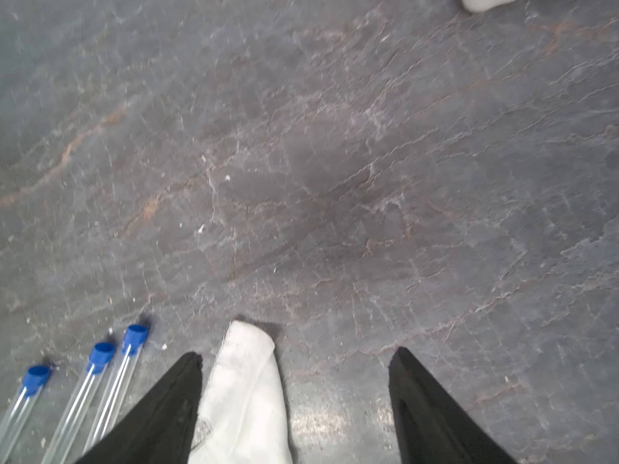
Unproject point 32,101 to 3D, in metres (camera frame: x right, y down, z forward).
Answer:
(-0.302, -0.133, 0.258)

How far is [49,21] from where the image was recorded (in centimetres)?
26.9

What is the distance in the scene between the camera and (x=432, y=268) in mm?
200

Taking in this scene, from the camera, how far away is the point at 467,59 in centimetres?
21.7

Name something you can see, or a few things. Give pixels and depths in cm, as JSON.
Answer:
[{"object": "crumpled white cloth", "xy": [248, 393], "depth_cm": 19.9}]

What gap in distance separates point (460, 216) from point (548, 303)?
0.076m

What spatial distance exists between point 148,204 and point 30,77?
0.702ft

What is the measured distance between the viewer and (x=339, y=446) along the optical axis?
0.191m

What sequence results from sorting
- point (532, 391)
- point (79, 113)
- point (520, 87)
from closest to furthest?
point (532, 391) → point (520, 87) → point (79, 113)

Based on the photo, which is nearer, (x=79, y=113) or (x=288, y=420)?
(x=288, y=420)

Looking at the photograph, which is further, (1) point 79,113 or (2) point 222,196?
(1) point 79,113

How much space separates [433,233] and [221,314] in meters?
0.177

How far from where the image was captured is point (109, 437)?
0.183 ft

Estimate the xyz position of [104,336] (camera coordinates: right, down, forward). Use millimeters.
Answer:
(-181, 86, 218)

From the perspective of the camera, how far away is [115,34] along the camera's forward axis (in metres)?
0.257

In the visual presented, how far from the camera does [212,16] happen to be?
0.810 feet

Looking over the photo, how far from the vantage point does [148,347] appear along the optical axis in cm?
21.3

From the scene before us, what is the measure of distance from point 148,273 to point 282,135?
0.164 meters
